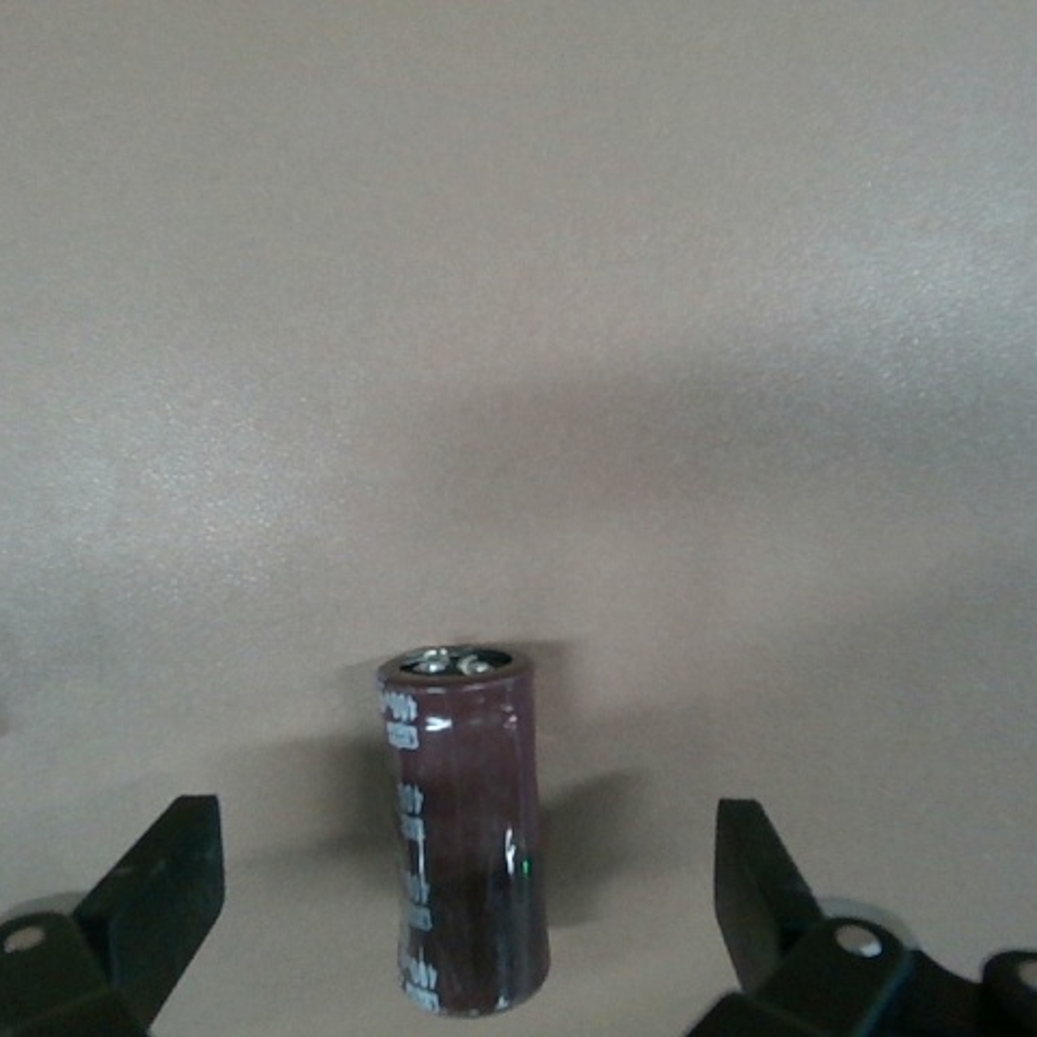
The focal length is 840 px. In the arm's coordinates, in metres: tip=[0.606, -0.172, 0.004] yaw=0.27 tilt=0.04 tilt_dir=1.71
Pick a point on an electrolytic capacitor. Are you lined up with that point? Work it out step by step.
Electrolytic capacitor: pixel (463, 835)
Spot straight below the gripper: (468, 844)
Error right in the image ≈ 0.000 m
Error up in the image ≈ 0.009 m
Image right, in the arm's axes = (cos(yaw), sin(yaw)) = (cos(0.27), sin(0.27)) = (0.964, 0.267)
Image up, in the arm's axes = (-sin(yaw), cos(yaw)) = (-0.267, 0.964)
Move = error right · image right + error up · image up = 0.000 · (0.964, 0.267) + 0.009 · (-0.267, 0.964) = (-0.002, 0.009) m
New position = tip + move = (0.606, -0.172) + (-0.002, 0.009) = (0.604, -0.163) m
Distance to move = √((-0.002)² + 0.009²) = 0.009 m
Lined up (within 0.02 m)? 0.009 < 0.02, so yes
